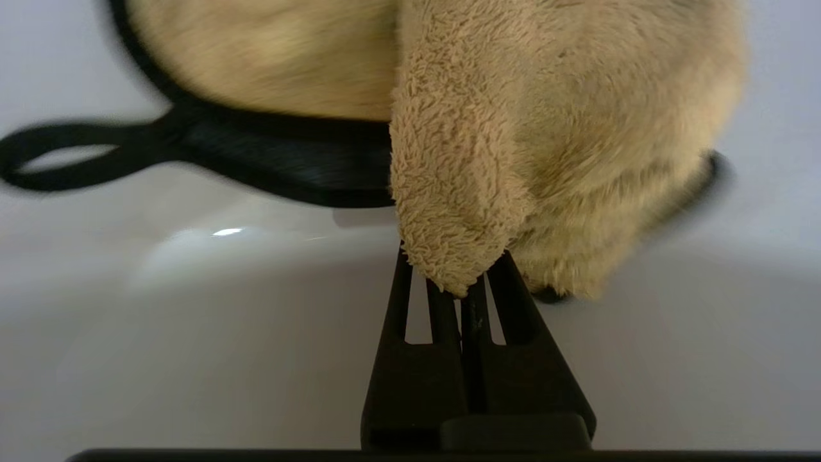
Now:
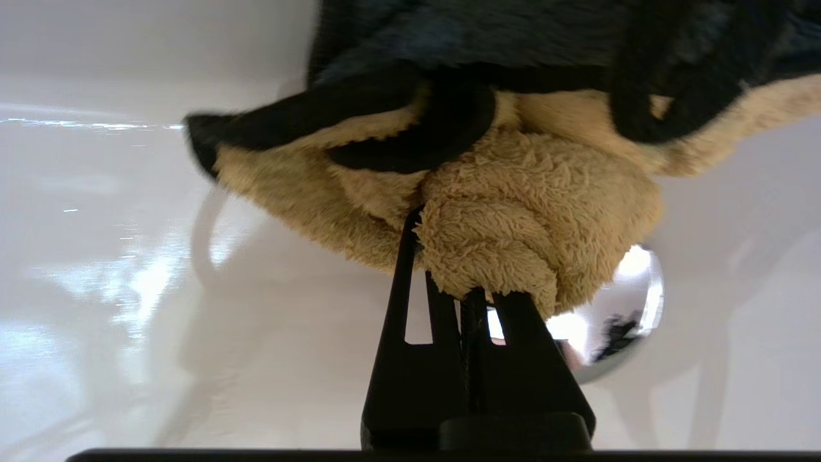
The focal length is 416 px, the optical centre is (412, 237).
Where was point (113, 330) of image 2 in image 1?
out of view
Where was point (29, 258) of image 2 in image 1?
out of view
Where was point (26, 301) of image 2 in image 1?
out of view
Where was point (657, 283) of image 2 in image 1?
out of view
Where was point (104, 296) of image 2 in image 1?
out of view
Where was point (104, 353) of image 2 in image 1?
out of view
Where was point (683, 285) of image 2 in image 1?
out of view
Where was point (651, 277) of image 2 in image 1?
out of view
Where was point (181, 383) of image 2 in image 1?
out of view
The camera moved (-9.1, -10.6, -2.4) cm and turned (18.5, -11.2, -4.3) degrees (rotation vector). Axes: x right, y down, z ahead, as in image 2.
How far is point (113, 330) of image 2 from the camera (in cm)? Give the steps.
In image 1: out of view, so can't triangulate
Estimated depth ≈ 17.7 cm
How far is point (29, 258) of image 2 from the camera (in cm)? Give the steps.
In image 1: out of view, so can't triangulate
Estimated depth ≈ 17.1 cm
